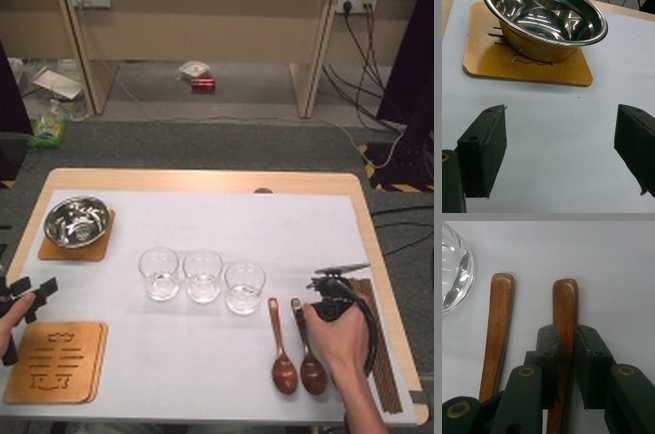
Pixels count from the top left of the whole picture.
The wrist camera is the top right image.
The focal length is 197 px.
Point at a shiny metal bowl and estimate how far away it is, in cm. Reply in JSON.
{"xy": [546, 19], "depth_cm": 25.5}
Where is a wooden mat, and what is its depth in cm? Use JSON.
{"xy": [534, 70], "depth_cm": 20.9}
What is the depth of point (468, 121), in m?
0.156
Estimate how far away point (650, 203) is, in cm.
15.5
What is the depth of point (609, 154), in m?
0.174
